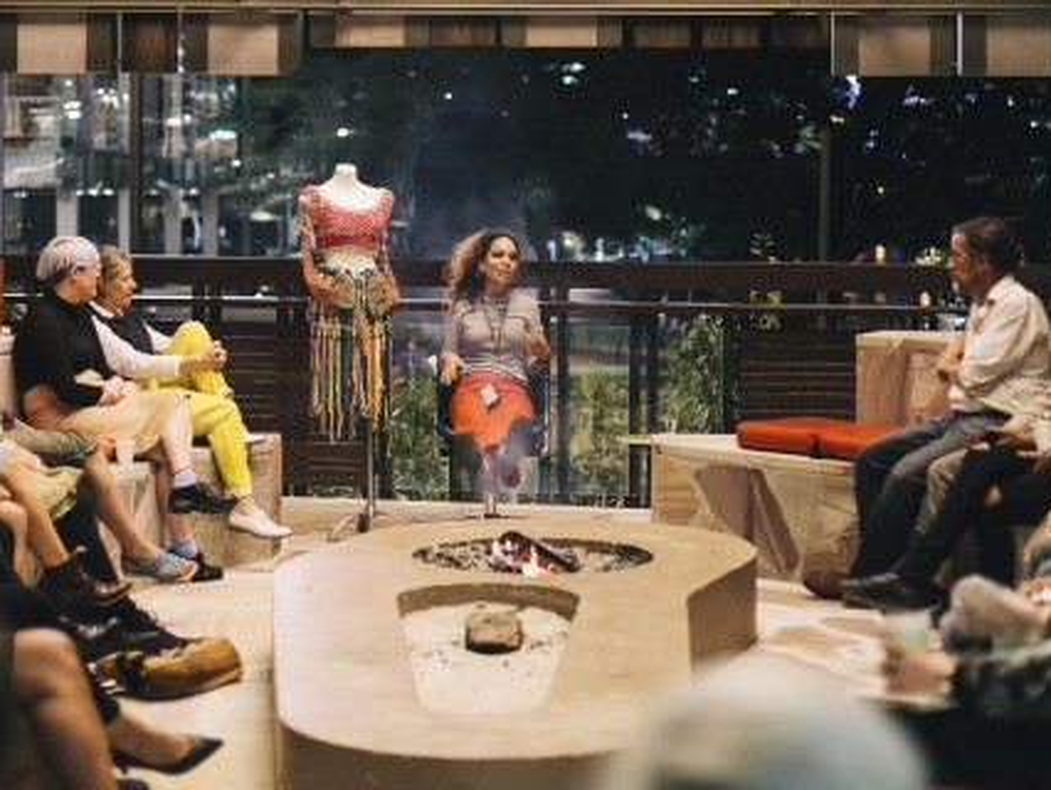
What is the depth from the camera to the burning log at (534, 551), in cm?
533.6
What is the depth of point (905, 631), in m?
2.317
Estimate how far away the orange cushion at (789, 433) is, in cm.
678.1
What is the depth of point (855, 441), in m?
6.543
